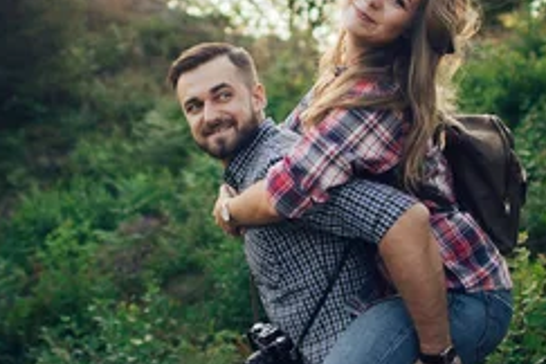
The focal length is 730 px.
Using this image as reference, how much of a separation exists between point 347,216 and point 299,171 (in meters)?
0.21

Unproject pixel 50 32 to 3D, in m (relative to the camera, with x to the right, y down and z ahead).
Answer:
(-5.40, -3.63, 17.20)

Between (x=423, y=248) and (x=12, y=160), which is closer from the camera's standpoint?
(x=423, y=248)

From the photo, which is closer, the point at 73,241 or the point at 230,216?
the point at 230,216

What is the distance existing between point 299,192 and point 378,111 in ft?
1.34

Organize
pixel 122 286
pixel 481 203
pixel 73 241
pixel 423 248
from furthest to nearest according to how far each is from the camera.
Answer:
1. pixel 73 241
2. pixel 122 286
3. pixel 481 203
4. pixel 423 248

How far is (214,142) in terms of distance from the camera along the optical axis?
2.85 m

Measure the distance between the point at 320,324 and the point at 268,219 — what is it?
1.55 feet

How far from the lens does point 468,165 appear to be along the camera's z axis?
2.83 m

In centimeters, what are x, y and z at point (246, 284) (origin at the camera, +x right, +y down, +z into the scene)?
(-24, 86, 630)

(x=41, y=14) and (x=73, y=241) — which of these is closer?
(x=73, y=241)

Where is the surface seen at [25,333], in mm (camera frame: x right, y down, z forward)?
(-2581, 1567, 7635)

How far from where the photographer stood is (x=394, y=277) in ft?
7.89

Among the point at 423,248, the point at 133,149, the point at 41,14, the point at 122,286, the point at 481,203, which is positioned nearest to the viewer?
the point at 423,248

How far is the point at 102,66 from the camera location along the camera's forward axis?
20.8 metres

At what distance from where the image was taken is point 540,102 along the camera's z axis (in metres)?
7.88

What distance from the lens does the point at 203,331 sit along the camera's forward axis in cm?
616

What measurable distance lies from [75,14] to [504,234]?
53.9 feet

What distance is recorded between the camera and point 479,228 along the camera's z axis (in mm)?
2785

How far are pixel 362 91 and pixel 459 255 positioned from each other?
0.66m

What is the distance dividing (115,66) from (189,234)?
13767mm

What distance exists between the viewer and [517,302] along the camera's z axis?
440 centimetres

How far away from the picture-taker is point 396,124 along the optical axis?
2.55 metres
